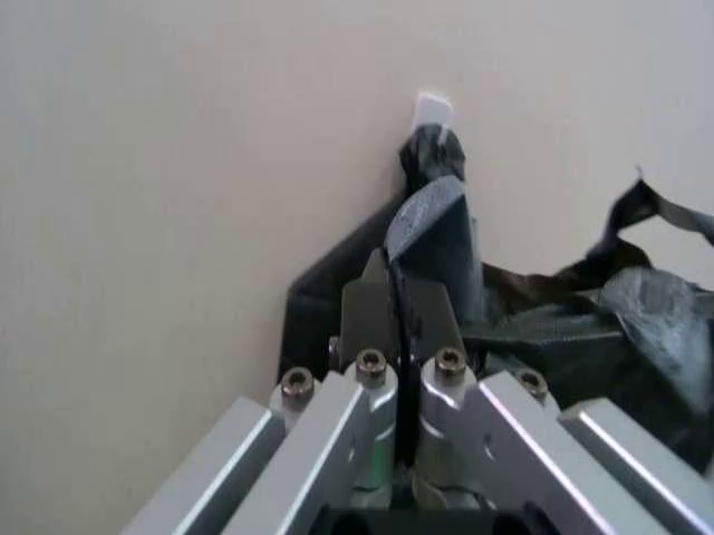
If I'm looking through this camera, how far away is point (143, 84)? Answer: Looks like 0.367 meters.
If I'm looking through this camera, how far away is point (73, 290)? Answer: Looks like 0.382 meters.
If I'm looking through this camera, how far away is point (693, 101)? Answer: Looks like 0.589 meters.
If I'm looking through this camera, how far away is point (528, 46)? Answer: Looks like 0.487 meters.
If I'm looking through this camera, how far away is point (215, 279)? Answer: Looks like 0.423 meters.
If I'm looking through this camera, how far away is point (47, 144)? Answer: Looks like 0.352 meters.
